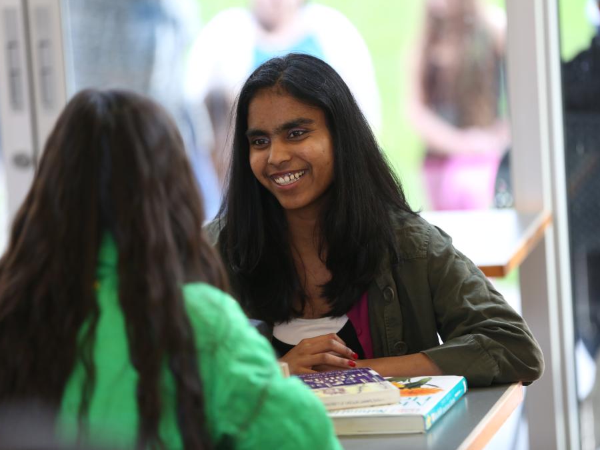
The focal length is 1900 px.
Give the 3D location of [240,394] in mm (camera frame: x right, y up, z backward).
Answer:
(-63, -179, -2005)

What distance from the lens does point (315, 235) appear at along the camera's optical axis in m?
4.00

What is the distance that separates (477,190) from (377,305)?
300cm

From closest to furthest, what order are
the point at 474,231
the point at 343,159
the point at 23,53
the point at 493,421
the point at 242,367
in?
1. the point at 242,367
2. the point at 493,421
3. the point at 343,159
4. the point at 474,231
5. the point at 23,53

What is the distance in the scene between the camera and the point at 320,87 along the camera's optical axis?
12.7 ft

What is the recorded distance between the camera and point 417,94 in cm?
678

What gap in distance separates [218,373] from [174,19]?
5.47m

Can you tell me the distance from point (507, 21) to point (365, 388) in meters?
3.69

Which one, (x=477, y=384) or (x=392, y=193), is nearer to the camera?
(x=477, y=384)

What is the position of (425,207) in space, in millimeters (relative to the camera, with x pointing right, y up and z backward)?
(452, 65, -6844)

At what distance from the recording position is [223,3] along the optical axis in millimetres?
7194

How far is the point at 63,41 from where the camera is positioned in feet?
24.4

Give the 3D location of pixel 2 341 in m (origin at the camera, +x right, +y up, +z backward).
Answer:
(-0.32, -0.13, -2.03)

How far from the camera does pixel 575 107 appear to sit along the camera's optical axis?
6434mm

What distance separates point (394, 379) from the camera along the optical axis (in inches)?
123

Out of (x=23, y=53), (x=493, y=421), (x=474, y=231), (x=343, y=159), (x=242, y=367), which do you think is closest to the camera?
(x=242, y=367)

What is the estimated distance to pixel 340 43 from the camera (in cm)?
696

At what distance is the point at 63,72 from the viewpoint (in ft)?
24.3

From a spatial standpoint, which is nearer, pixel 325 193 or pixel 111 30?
pixel 325 193

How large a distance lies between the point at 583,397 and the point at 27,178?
2.36m

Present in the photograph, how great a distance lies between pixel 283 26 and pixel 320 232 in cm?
319

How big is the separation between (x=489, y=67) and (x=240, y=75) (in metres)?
1.14

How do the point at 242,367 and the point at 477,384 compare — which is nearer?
the point at 242,367
